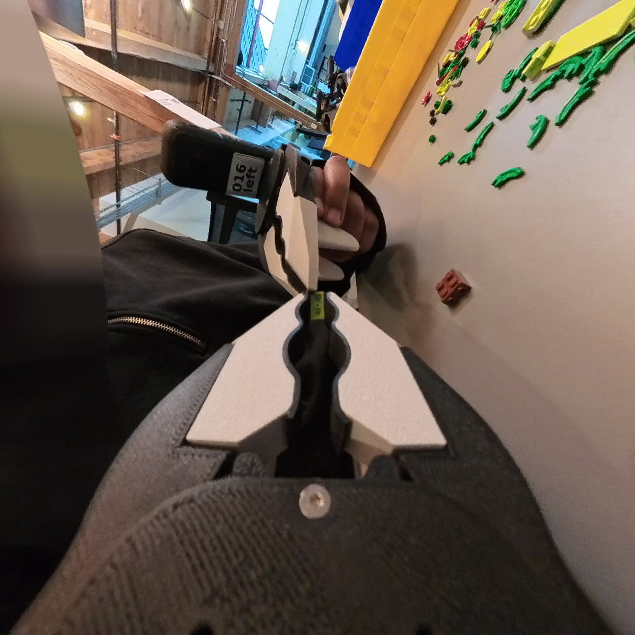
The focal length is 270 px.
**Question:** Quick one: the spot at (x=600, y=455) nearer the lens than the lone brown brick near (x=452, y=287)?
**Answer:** yes

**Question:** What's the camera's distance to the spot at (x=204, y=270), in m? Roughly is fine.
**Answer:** That's 0.35m.

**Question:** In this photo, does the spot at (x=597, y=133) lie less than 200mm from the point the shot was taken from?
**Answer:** yes

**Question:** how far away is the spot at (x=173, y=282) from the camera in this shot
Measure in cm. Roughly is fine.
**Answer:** Maybe 31cm.

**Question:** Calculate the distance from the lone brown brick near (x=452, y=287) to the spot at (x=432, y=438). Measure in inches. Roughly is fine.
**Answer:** About 5in.

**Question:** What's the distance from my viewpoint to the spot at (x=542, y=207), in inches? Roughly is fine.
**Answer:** Looks like 5in.

